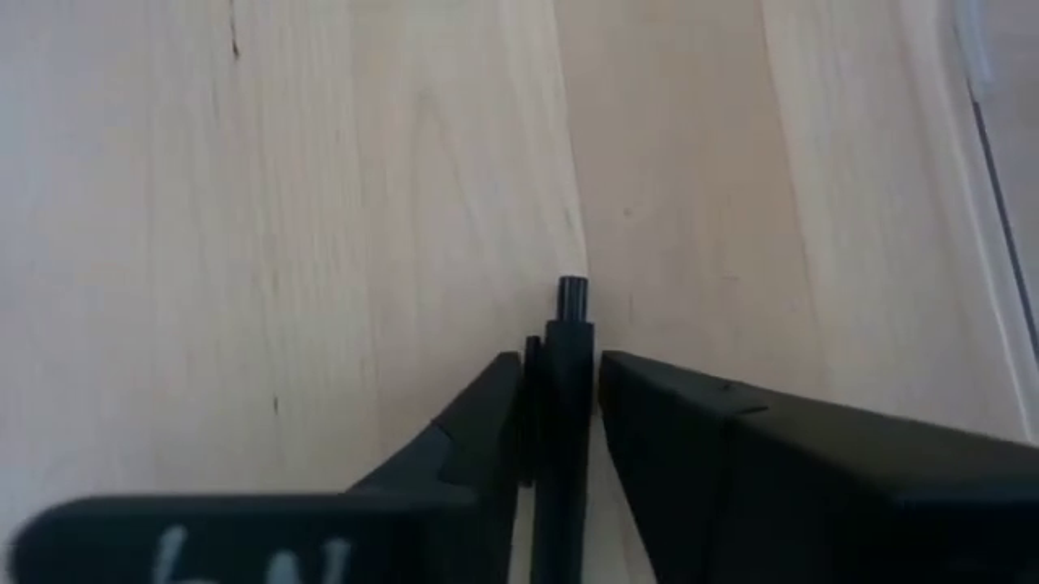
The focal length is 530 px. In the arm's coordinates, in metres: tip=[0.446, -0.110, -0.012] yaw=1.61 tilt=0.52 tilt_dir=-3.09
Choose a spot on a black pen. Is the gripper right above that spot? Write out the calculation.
Black pen: at (569, 347)
Going straight down, the gripper lands at: (566, 382)
Error right in the image ≈ 0.000 m
Error up in the image ≈ 0.006 m
Image right, in the arm's axes = (cos(yaw), sin(yaw)) = (cos(1.61), sin(1.61)) = (-0.039, 0.999)
Image up, in the arm's axes = (-sin(yaw), cos(yaw)) = (-0.999, -0.039)
Move = error right × image right + error up × image up = 0.000 × (-0.039, 0.999) + 0.006 × (-0.999, -0.039) = (-0.006, 0.000) m
Goal = tip + move = (0.446, -0.110) + (-0.006, 0.000) = (0.440, -0.110) m
Distance to move = √((-0.006)² + 0.000²) = 0.006 m
Lined up (within 0.02 m)? 0.006 < 0.02, so yes
